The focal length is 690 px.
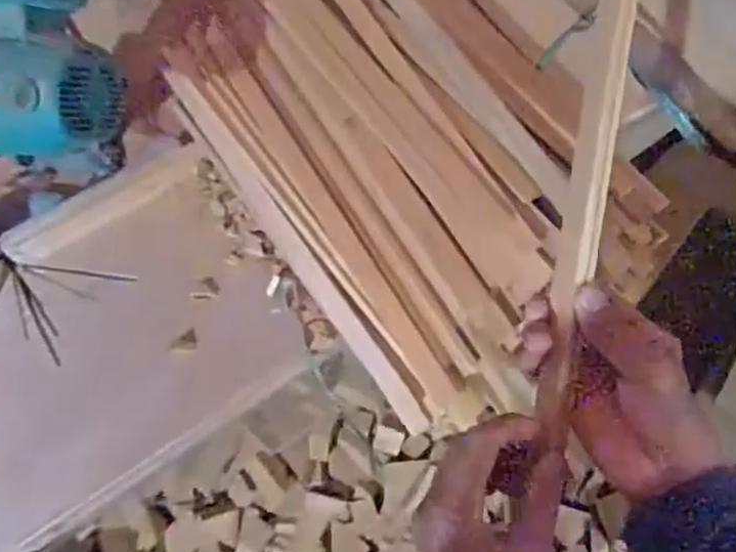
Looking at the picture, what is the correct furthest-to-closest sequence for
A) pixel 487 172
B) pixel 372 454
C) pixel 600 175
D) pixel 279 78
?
1. pixel 372 454
2. pixel 279 78
3. pixel 487 172
4. pixel 600 175

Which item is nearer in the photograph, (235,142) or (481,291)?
(481,291)

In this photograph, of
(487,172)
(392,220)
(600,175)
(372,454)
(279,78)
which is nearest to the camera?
(600,175)

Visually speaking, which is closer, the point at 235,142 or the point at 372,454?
the point at 235,142

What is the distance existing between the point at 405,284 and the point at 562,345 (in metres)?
0.255

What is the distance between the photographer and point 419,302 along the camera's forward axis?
665mm

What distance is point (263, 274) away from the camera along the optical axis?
0.778 meters

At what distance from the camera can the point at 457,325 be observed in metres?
0.640

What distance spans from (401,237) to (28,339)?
1.364ft

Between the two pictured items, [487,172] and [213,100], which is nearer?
[487,172]

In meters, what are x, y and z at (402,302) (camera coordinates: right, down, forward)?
(0.036, 0.025, 0.674)

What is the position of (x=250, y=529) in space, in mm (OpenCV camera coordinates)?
(-213, 474, 1386)

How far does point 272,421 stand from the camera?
1.400 metres

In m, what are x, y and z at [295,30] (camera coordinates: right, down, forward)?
(-0.078, -0.272, 0.754)

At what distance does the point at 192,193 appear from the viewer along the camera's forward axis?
0.841 meters

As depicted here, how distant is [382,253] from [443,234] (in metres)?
0.072

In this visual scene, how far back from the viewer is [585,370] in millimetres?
432

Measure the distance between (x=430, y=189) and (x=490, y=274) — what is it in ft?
0.350

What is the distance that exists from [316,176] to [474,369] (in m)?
0.258

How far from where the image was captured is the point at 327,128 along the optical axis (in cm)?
72.3

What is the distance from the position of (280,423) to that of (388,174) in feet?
2.736

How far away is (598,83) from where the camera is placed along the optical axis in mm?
408

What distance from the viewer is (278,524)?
1.393 m
